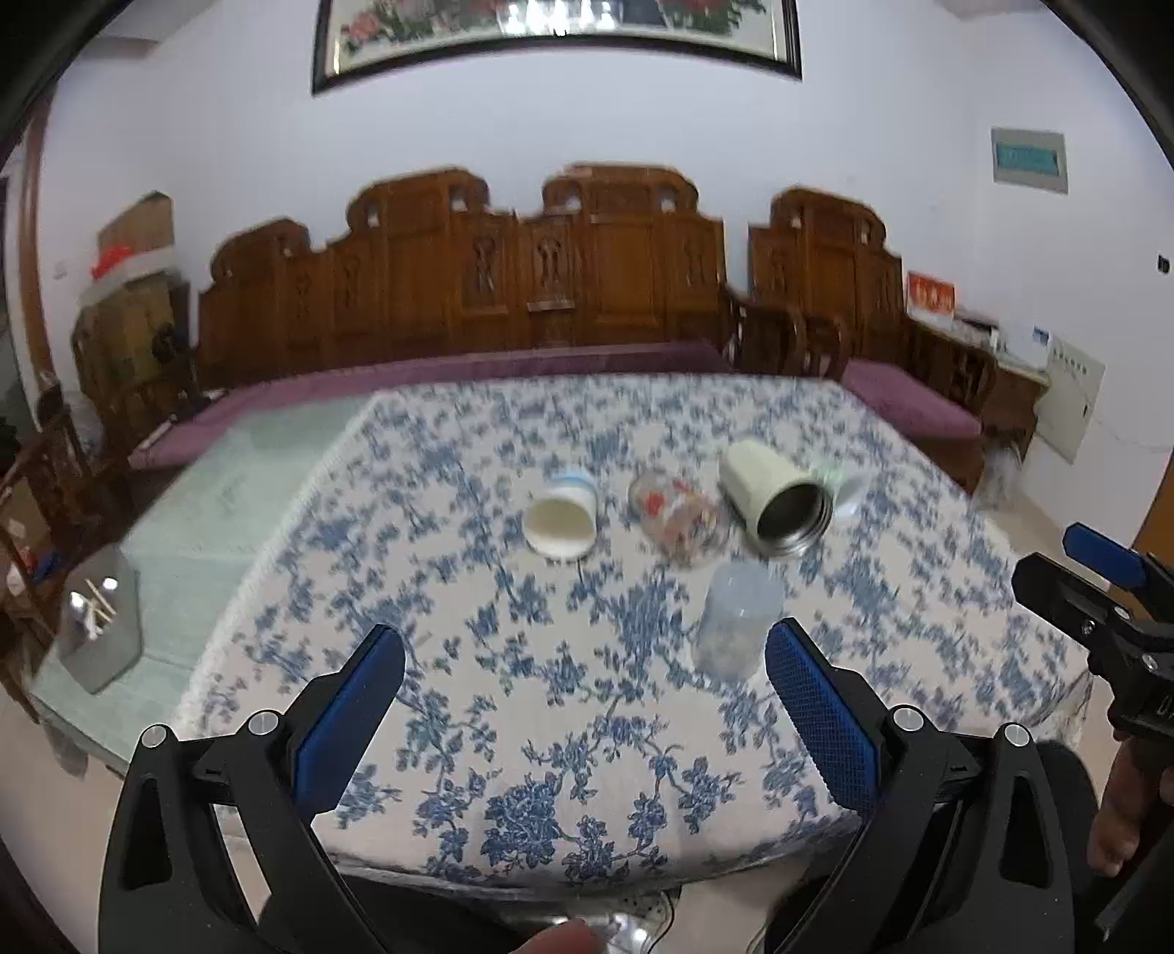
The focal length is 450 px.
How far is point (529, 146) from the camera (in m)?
1.169
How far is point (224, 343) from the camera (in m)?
1.326
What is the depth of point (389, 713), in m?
0.291
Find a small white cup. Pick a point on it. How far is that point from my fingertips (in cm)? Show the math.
Where the fingertips would meet: at (584, 616), depth ≈ 13.1 cm
Small white cup: at (560, 525), depth ≈ 42.9 cm
Forward = object depth − fingertip depth = 42.9 − 13.1 = 29.8 cm
Right of the fingertips ≈ -2.4 cm
Down from the fingertips ≈ -1.0 cm
Straight-line distance = √(forward² + right² + down²) = √(29.8² + (-2.4)² + (-1.0)²) = 29.9 cm
